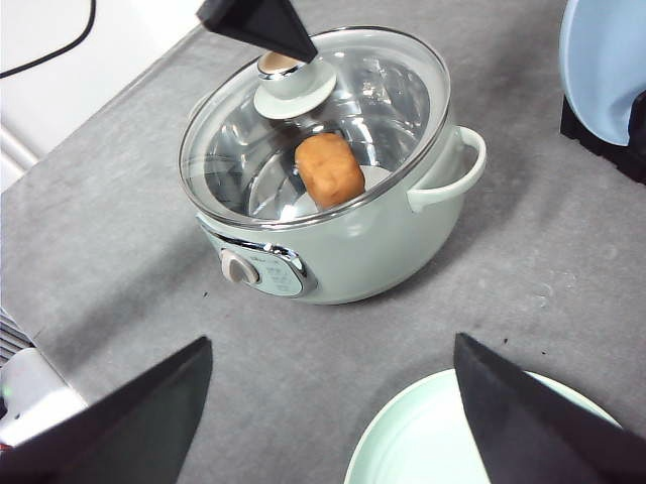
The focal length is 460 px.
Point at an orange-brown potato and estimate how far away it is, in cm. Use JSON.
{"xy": [328, 168], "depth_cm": 40.0}
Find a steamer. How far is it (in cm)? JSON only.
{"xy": [404, 227], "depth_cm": 34.4}
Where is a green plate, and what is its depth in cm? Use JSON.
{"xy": [445, 444], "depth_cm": 32.7}
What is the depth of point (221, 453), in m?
0.381
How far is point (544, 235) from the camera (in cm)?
40.9
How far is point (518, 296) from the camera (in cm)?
38.3
